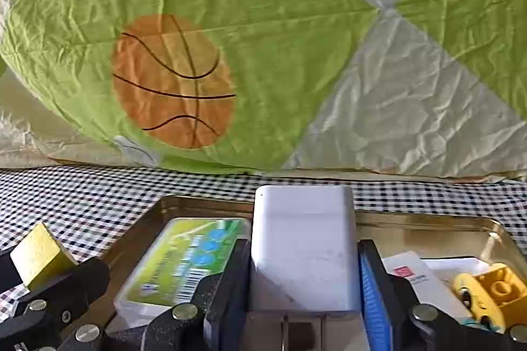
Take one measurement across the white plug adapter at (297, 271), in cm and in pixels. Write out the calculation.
Actual span ≈ 3.5 cm
Edges: (251, 271), (358, 271)
Span in the image = 358 - 251 = 107 px
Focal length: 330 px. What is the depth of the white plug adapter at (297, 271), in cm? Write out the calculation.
Distance = focal length · actual span / span in the image = 330 · 3.5 / 107 = 10.8 cm
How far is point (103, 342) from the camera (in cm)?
6.2
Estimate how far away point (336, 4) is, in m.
0.323
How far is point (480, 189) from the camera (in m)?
0.382
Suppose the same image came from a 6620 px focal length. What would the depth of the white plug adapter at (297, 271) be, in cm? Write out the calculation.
Distance = focal length · actual span / span in the image = 6620 · 3.5 / 107 = 216.5 cm
